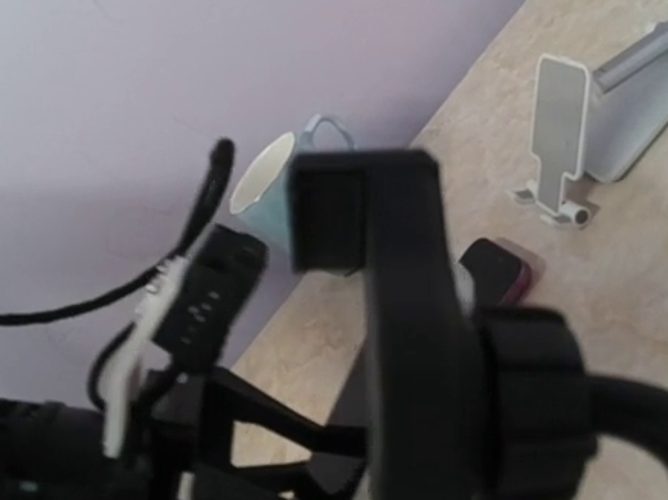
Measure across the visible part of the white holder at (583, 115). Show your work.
True size ≈ 14.7 cm
Edge pixels: (516, 200), (660, 22)
Size in pixels = √((660 − 516)² + (200 − 22)²) = 229 px
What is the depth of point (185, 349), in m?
0.29
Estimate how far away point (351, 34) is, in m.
0.73
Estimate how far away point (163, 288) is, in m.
0.28
